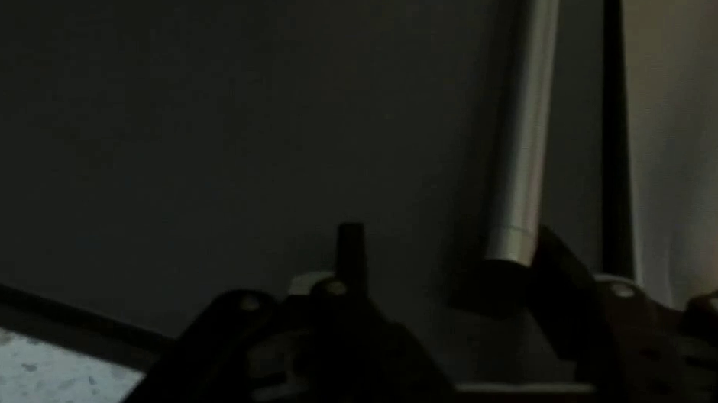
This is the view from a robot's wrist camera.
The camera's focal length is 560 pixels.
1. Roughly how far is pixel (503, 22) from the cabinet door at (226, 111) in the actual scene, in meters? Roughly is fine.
0.13m
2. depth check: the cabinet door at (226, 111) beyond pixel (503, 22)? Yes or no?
No
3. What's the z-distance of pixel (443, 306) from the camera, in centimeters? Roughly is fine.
17cm
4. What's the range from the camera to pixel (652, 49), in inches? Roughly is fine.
10in
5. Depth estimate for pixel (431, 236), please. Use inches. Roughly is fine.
7in
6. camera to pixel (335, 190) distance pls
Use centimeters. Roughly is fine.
19cm
